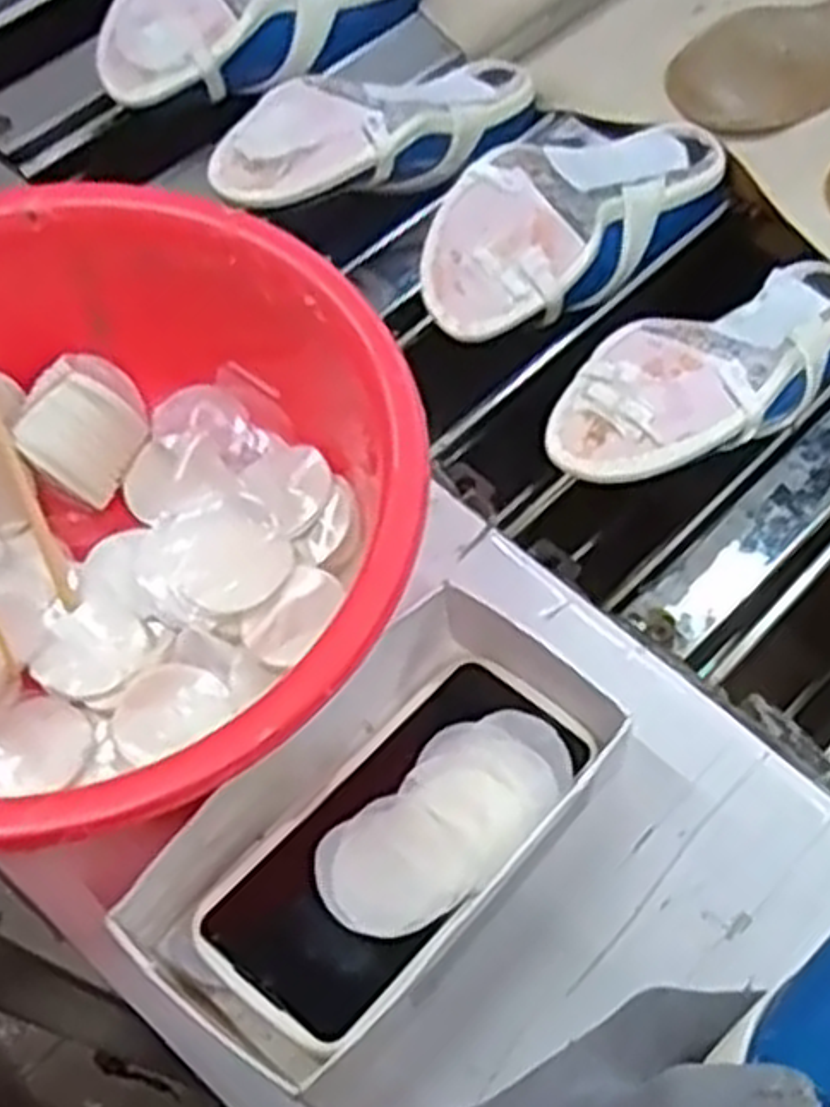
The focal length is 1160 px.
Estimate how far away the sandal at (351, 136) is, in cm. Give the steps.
Opposite edges: (214, 151), (532, 111)
Actual size ≈ 18.6 cm
Apparent size = √((532 − 214)² + (151 − 111)²) = 321 px
Distance = focal length × actual size ÷ apparent size = 1160 × 18.6 ÷ 321 = 67.2 cm
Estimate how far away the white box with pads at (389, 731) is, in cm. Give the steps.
Opposite edges: (534, 637), (202, 1014)
Actual size ≈ 20.2 cm
Apparent size = √((534 − 202)² + (1014 − 637)²) = 502 px
Distance = focal length × actual size ÷ apparent size = 1160 × 20.2 ÷ 502 = 46.7 cm
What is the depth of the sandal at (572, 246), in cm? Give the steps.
Opposite edges: (418, 270), (725, 167)
Actual size ≈ 18.3 cm
Apparent size = √((725 − 418)² + (270 − 167)²) = 324 px
Distance = focal length × actual size ÷ apparent size = 1160 × 18.3 ÷ 324 = 65.5 cm
